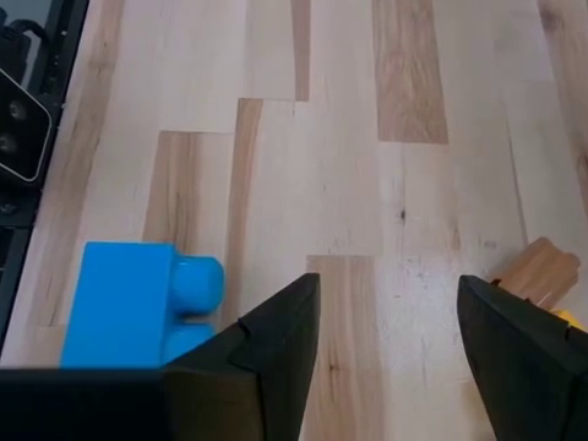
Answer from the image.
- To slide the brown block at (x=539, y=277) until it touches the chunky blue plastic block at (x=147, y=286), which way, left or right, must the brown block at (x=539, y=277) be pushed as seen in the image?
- Left.
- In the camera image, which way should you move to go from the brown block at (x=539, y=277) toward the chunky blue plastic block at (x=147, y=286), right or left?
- Left.
